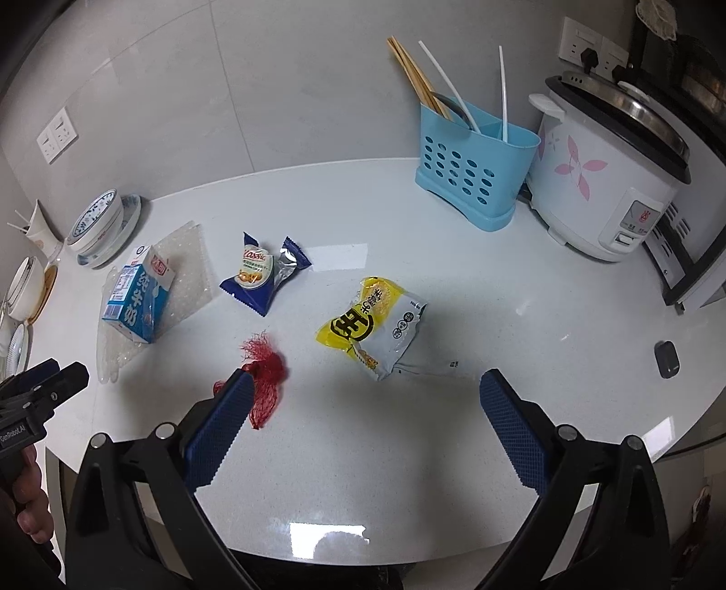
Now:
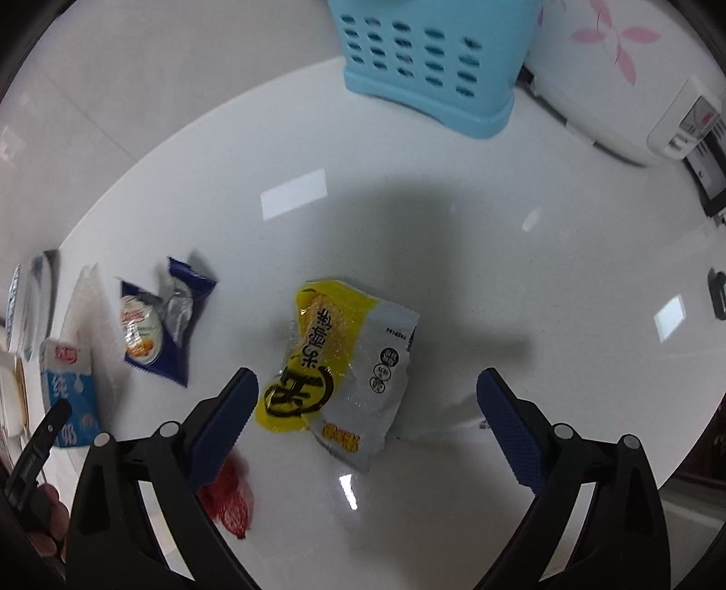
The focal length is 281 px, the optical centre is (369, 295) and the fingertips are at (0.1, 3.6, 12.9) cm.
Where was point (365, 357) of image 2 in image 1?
[394, 317]
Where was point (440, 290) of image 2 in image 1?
[441, 300]
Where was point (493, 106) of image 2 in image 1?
[496, 212]
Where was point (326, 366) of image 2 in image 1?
[372, 316]
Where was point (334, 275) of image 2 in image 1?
[386, 280]
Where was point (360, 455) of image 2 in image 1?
[375, 373]
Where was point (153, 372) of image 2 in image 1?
[242, 299]
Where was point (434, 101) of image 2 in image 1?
[464, 203]
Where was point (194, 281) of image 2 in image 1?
[299, 257]
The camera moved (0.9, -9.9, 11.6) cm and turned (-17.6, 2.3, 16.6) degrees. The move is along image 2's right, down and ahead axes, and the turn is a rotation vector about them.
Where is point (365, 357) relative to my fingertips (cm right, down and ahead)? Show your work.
Same point in image 1: (394, 317)
Lens distortion: small
Corrected for the turn = (394, 317) rotated by (17.6, -2.3, -16.6) degrees = (376, 224)
Parallax in y = 224 - 357 = -133 px
Pixels from centre = 224 - 295 = -71 px
Depth = (focal length · move down - pixels from centre · move ahead) / parallax = (281 · (-9.9) - (-71) · 11.6) / (-133) = (-2781.9 - (-823.6)) / (-133) = -1958.3 / (-133) = 14.7 cm
Right of the camera = (x - centre x) · depth / focal length = (365 - 369) · 14.7 / 281 = -0.2 cm
Down from the camera = (y - centre y) · depth / focal length = (357 - 295) · 14.7 / 281 = 3.2 cm
Offset = (right, down, depth) - fingertips = (-0.2, 3.2, 14.7) - (0.1, 3.6, 12.9) = (-0.3, -0.4, 1.8) cm
Is that point where the fingertips would close? no
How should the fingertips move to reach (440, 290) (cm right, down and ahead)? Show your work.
Same point in image 1: (441, 300)
Lens distortion: small
Corrected for the turn = (441, 300) rotated by (17.6, -2.3, -16.6) degrees = (418, 192)
Parallax in y = 192 - 290 = -98 px
Pixels from centre = 192 - 295 = -103 px
Depth = (focal length · move down - pixels from centre · move ahead) / parallax = (281 · (-9.9) - (-103) · 11.6) / (-98) = (-2781.9 - (-1194.8)) / (-98) = -1587.1 / (-98) = 16.2 cm
Right of the camera = (x - centre x) · depth / focal length = (440 - 369) · 16.2 / 281 = 4.1 cm
Down from the camera = (y - centre y) · depth / focal length = (290 - 295) · 16.2 / 281 = -0.3 cm
Offset = (right, down, depth) - fingertips = (4.1, -0.3, 16.2) - (0.1, 3.6, 12.9) = (4.0, -3.9, 3.3) cm
Is that point where the fingertips would close? no
